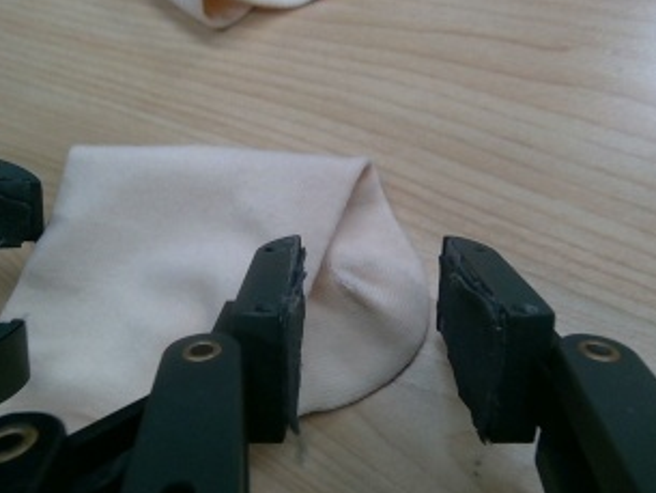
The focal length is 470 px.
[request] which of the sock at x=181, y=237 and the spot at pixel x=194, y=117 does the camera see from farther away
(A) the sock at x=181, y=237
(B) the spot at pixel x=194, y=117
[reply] B
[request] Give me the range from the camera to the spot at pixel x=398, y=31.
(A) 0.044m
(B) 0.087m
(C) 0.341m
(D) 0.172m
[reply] D
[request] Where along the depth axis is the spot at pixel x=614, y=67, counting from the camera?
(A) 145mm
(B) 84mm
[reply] A
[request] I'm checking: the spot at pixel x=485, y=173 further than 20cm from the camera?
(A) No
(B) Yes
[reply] A
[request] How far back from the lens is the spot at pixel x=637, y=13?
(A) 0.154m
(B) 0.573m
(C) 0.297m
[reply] A
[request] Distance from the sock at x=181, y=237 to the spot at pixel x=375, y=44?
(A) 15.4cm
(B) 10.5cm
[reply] B
